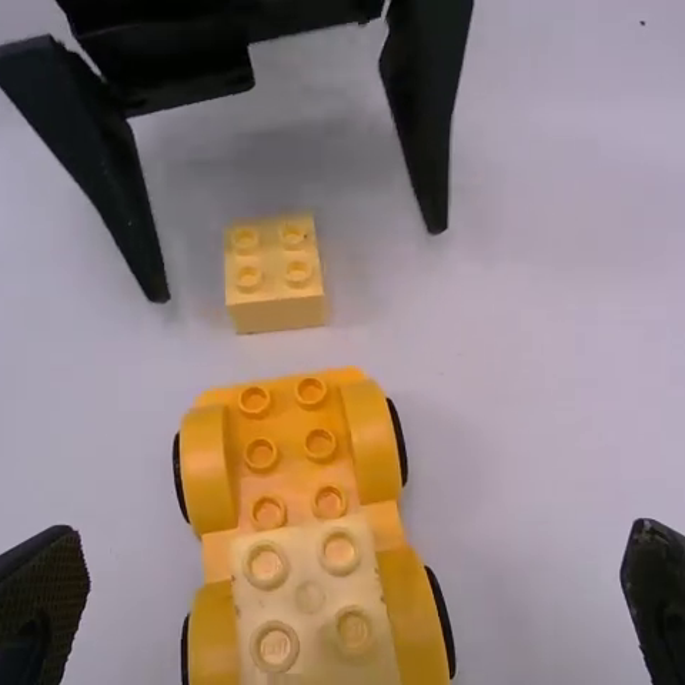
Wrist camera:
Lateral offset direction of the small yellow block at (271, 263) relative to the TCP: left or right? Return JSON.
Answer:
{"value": "left"}
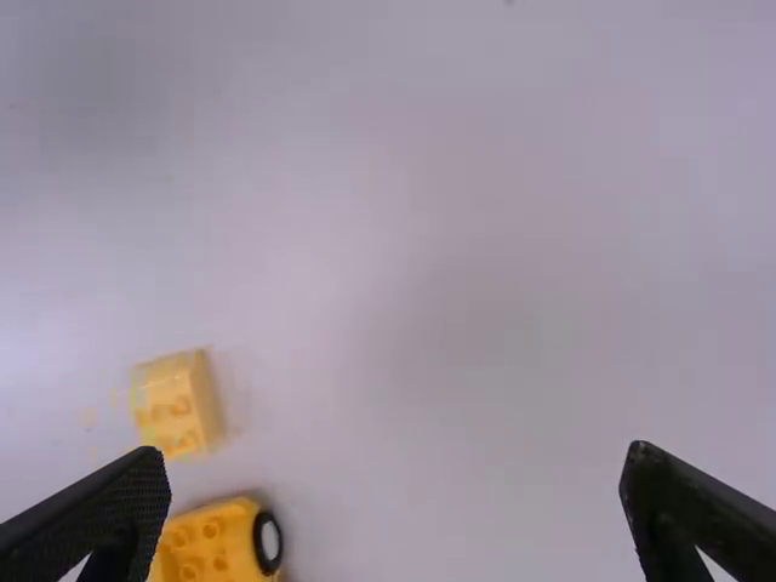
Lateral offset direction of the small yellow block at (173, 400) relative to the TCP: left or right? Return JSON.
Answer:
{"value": "left"}
